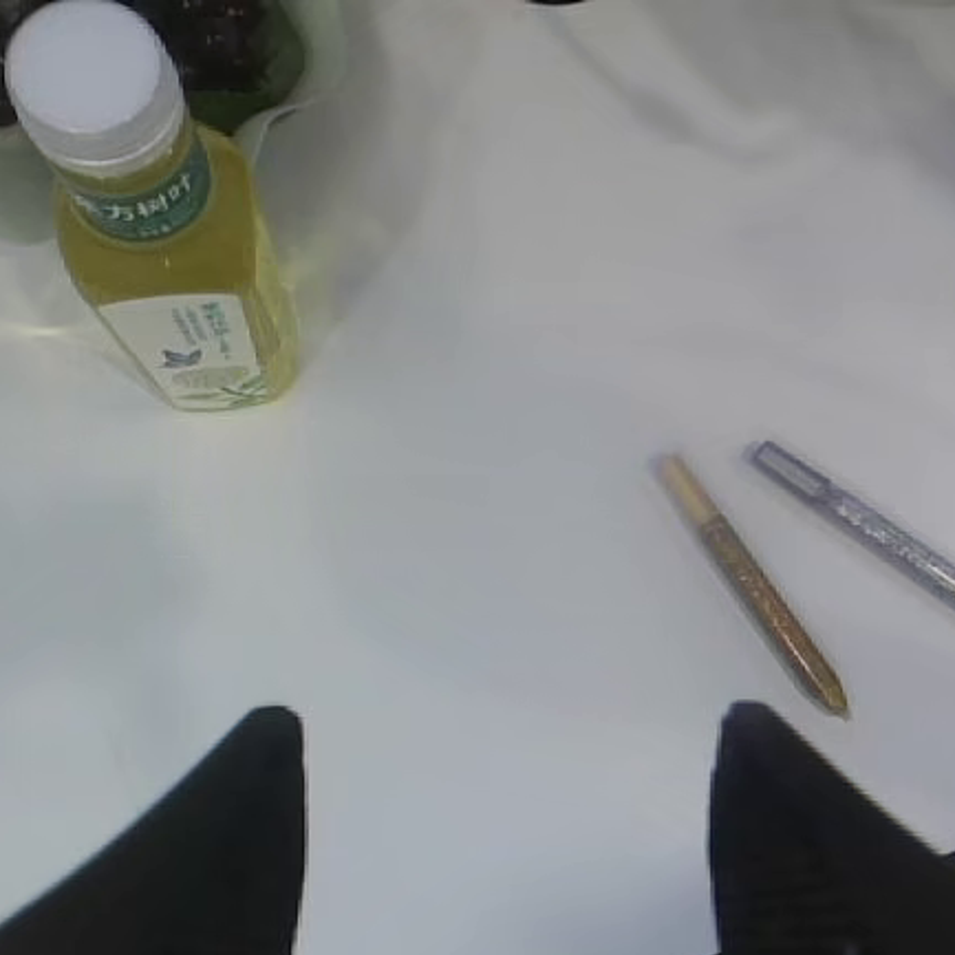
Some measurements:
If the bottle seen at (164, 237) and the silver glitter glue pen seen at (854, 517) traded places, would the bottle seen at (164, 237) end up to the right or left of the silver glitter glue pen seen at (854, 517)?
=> right
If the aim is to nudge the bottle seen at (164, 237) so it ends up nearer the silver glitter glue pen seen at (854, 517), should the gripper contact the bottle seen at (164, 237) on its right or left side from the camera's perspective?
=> left
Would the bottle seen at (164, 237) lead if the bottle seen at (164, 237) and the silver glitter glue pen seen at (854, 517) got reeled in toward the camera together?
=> yes
